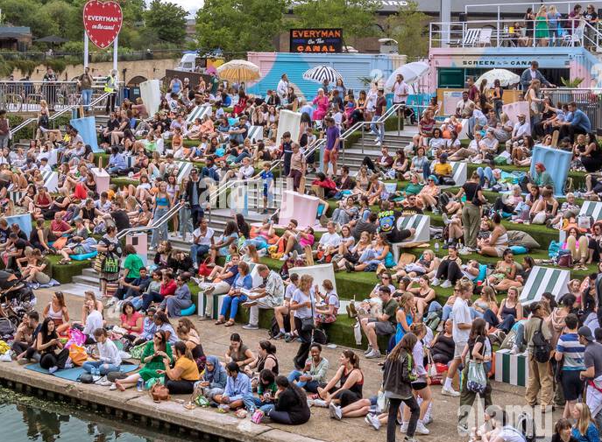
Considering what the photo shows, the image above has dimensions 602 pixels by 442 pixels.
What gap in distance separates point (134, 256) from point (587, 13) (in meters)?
18.8

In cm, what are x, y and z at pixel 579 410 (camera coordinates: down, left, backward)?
(215, -315, -1261)

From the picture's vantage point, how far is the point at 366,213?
22.5 meters

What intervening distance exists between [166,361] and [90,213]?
30.8ft

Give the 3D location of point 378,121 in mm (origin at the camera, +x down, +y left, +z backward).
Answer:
(-2655, -2043, -29473)

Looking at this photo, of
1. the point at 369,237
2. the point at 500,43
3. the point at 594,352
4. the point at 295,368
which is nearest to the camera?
the point at 594,352

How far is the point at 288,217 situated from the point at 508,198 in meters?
4.58

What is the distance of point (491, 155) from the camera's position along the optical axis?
25.4m

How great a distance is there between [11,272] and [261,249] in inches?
195

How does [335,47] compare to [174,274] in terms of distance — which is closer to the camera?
[174,274]

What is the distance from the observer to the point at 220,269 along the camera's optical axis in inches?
827

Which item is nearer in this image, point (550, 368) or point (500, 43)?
point (550, 368)

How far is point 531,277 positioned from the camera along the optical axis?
60.1ft

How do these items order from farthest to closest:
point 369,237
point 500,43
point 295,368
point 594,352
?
point 500,43 → point 369,237 → point 295,368 → point 594,352

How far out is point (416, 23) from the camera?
6848 centimetres

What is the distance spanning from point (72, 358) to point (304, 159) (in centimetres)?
1125

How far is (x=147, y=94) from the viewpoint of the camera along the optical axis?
36.3 metres

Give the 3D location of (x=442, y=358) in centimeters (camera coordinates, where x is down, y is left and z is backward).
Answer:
(204, -210, -1643)

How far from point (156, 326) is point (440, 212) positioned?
7420mm

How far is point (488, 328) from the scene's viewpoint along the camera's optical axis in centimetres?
1648

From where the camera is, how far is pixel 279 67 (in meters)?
39.1

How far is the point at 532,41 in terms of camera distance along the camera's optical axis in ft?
113

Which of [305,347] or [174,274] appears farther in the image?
[174,274]
